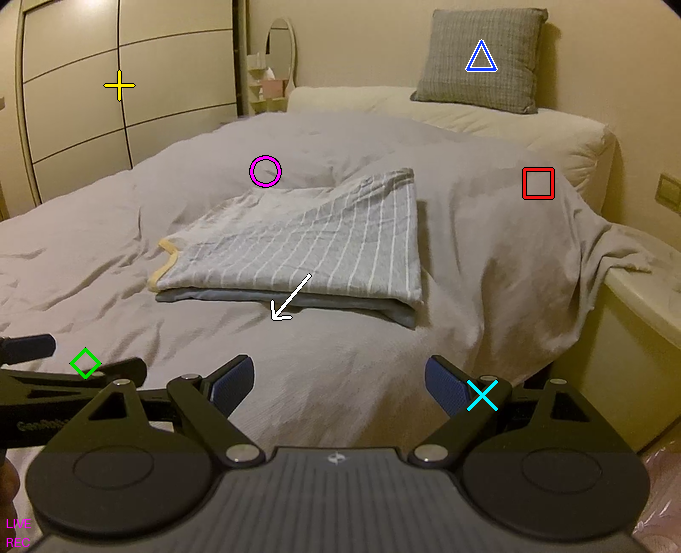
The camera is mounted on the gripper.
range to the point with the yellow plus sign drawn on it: 126.1 centimetres.
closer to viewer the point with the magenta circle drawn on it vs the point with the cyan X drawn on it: The point with the cyan X drawn on it.
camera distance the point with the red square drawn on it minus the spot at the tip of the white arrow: 18.8 centimetres.
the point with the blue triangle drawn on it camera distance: 63.5 centimetres.
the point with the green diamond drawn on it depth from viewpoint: 23.9 centimetres.
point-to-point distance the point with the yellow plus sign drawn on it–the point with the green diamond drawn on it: 201.6 centimetres.
